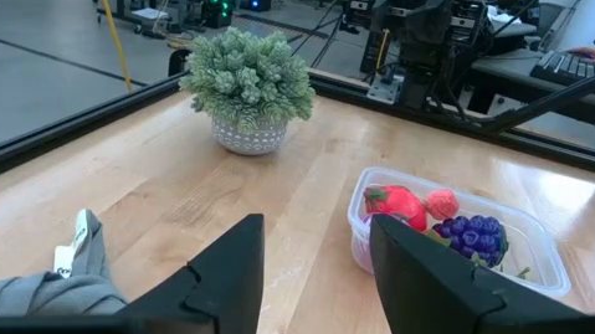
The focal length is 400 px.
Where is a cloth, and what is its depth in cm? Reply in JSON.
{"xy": [45, 293], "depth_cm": 23.8}
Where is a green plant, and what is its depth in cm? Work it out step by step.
Pixel: (251, 88)
Edge pixels: (189, 90), (304, 65)
Span in the image = √((304 - 189)² + (90 - 65)²) = 118 px
True span ≈ 13.2 cm
Distance = focal length · true span / span in the image = 400 · 13.2 / 118 = 44.7 cm
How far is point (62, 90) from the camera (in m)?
2.493
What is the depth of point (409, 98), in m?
0.729
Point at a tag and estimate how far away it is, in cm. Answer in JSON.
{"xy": [63, 252], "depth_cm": 29.8}
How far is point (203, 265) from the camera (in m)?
0.074
